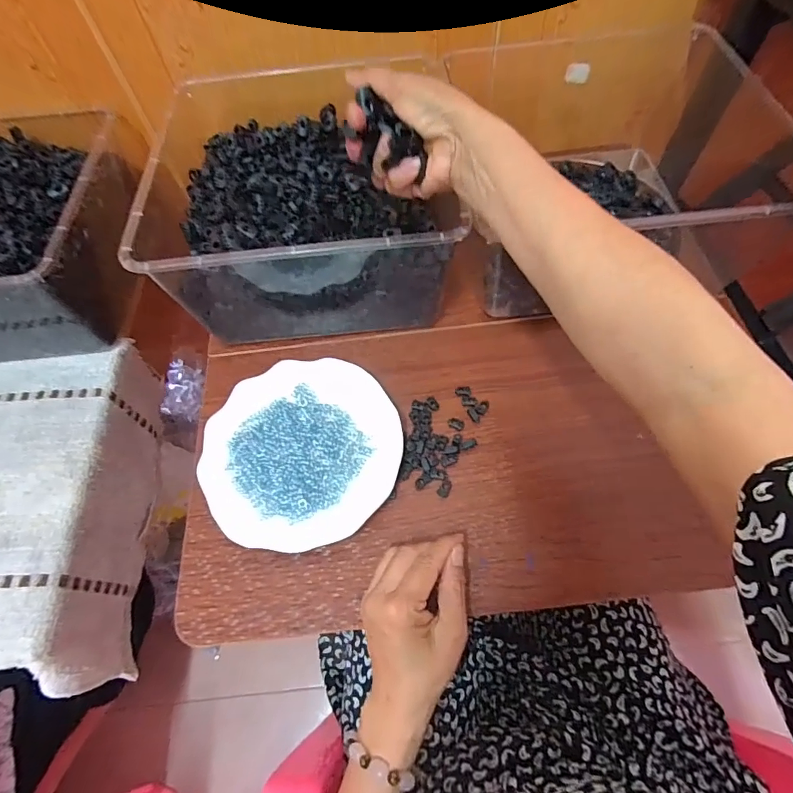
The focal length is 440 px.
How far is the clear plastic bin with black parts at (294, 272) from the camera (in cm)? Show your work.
Edges: (124, 228), (469, 228)
Physical span ~ 38.0 cm
Span in the image = 469 - 124 = 345 px
Depth = focal length * physical span / span in the image = 440 * 38.0 / 345 = 48.5 cm
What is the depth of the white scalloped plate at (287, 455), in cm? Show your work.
Edges: (200, 455), (403, 455)
Physical span ~ 19.4 cm
Span in the image = 403 - 200 = 203 px
Depth = focal length * physical span / span in the image = 440 * 19.4 / 203 = 42.0 cm
